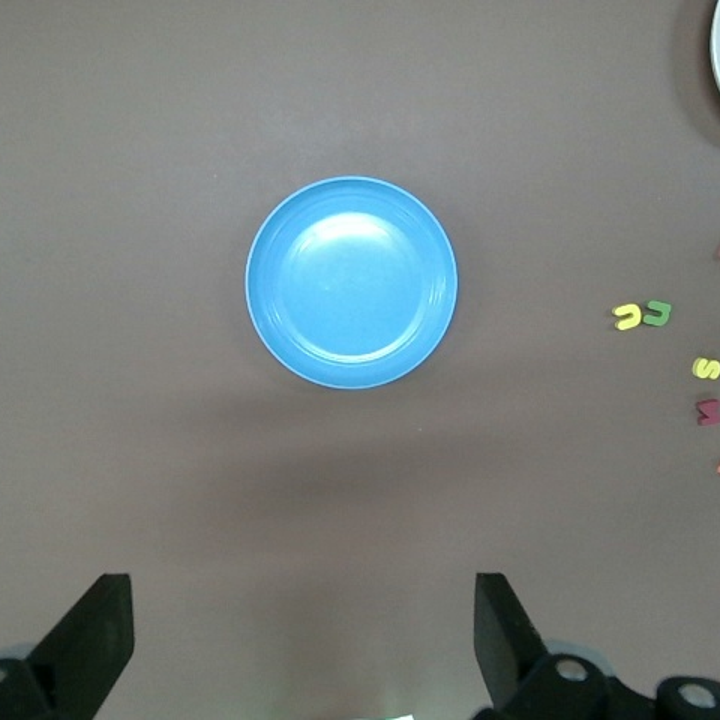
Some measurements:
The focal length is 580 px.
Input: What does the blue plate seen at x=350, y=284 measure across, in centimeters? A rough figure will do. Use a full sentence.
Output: The width of the blue plate seen at x=350, y=284 is 20 cm.
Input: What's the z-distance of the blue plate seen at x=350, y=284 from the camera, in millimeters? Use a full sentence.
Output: The estimated depth of the blue plate seen at x=350, y=284 from the camera is 561 mm.
